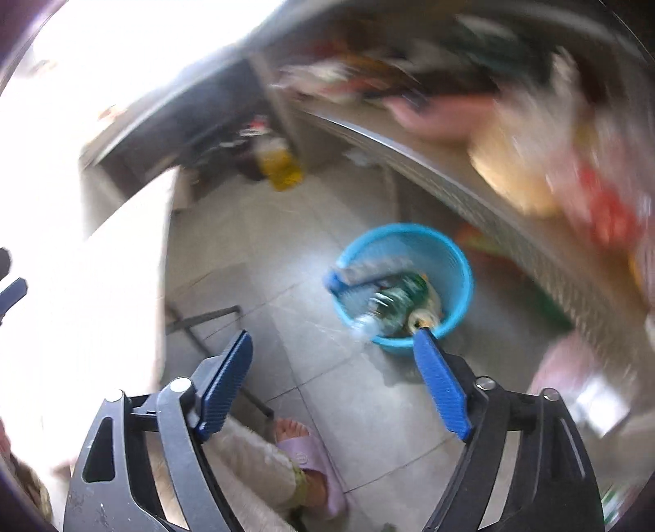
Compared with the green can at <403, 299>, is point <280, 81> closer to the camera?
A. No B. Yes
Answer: A
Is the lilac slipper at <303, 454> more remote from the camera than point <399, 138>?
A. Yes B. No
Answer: A
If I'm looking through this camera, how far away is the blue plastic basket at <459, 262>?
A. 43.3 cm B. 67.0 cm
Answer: A
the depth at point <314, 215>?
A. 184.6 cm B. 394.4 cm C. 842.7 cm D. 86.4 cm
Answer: D
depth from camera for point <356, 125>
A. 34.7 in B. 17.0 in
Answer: B
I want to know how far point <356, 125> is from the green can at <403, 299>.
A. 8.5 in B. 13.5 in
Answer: B
